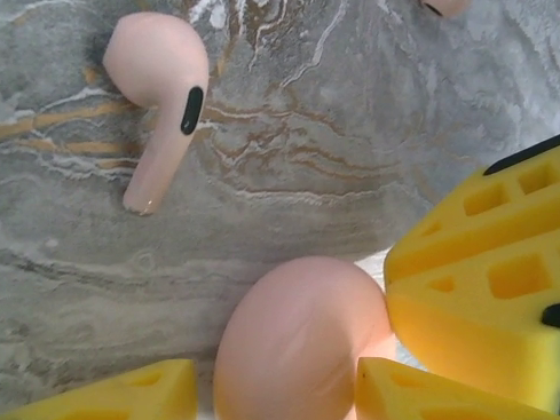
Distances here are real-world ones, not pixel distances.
Going straight from the spot at pixel (261,131) to the spot at pixel (388,325) covers 0.053 meters.
Straight-line distance, the pale pink charging case at (297,367) to the spot at pixel (112,111): 0.057 meters.
The estimated depth of the pale pink charging case at (297,367) from the camera is 0.085 meters.
The estimated depth of the spot at pixel (388,325) from the camera is 0.103 meters.
Along the camera's viewing axis, the spot at pixel (261,131) is 0.098 meters out.
Depth-wise, the spot at pixel (372,340) exceeds the spot at pixel (13,232) by 0.029 meters.
